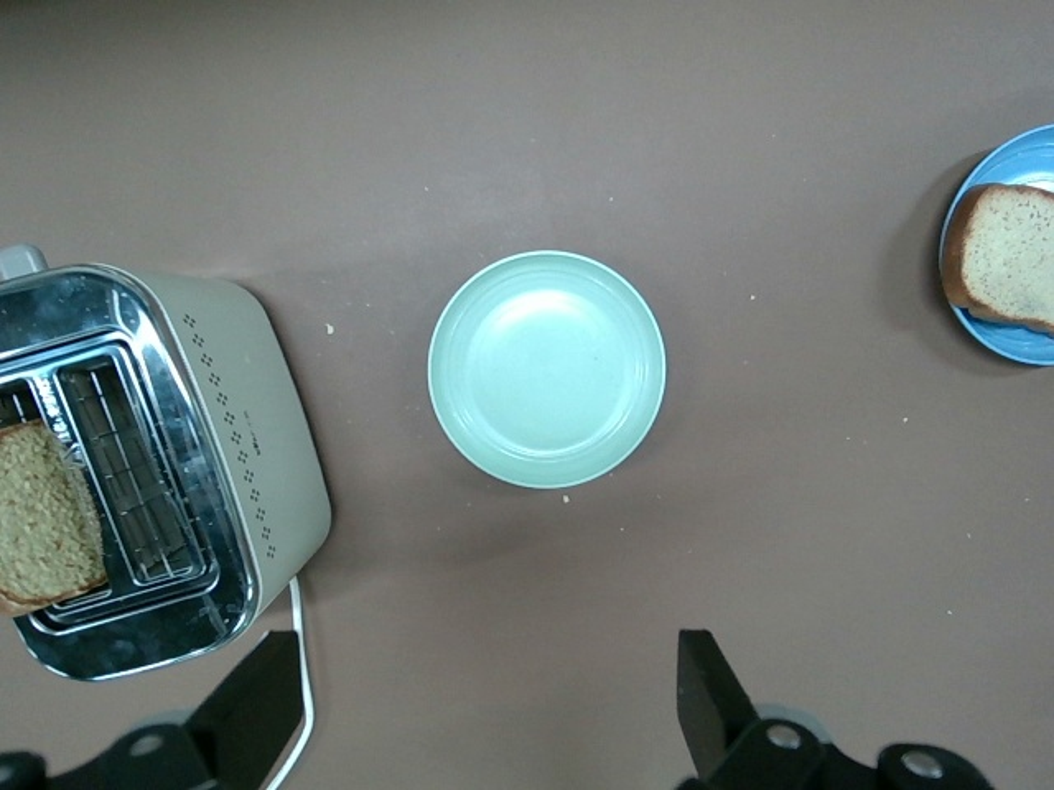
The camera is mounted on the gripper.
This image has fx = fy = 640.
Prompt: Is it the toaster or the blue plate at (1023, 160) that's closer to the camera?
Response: toaster

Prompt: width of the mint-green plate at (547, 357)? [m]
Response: 0.198

